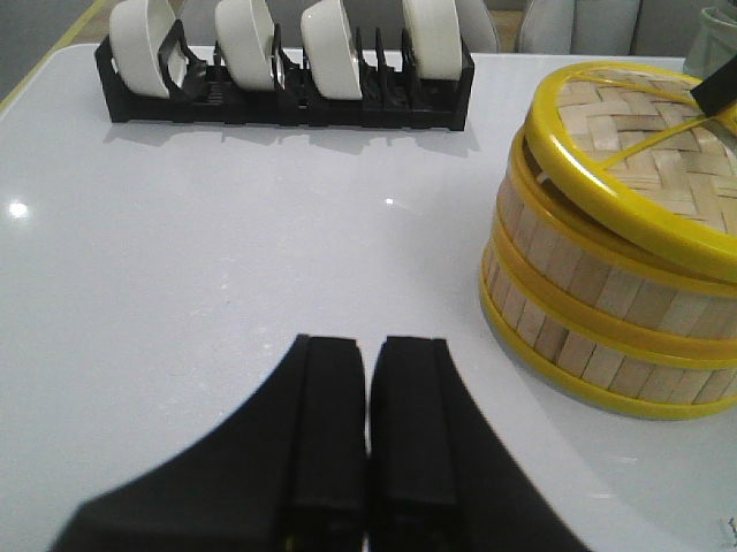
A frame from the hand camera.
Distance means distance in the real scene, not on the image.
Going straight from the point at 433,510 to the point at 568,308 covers 31cm.
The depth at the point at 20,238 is 49cm.
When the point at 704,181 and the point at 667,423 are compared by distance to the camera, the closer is the point at 704,181.
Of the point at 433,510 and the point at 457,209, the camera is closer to the point at 433,510.
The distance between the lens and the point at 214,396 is 38cm.
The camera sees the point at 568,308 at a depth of 36cm.
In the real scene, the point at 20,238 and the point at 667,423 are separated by 52cm, point to point.
